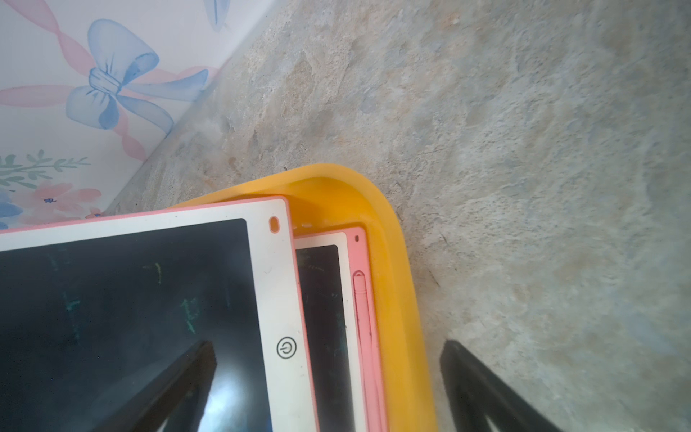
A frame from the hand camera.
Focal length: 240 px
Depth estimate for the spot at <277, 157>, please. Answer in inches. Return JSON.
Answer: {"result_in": 10.0}
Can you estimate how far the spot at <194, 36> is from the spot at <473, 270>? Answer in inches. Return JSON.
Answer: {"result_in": 13.2}
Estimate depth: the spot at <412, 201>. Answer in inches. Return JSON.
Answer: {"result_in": 7.4}
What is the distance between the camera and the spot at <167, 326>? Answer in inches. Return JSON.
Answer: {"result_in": 5.6}
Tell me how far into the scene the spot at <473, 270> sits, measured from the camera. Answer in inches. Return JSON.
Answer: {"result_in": 6.5}
